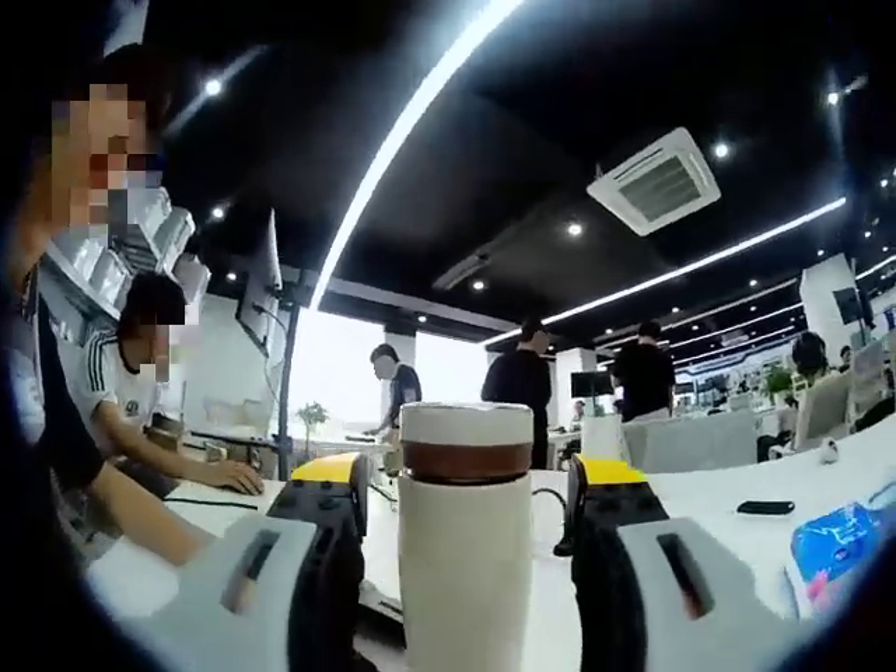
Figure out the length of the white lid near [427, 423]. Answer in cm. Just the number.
5.6
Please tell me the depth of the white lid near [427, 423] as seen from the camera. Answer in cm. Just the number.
11.2
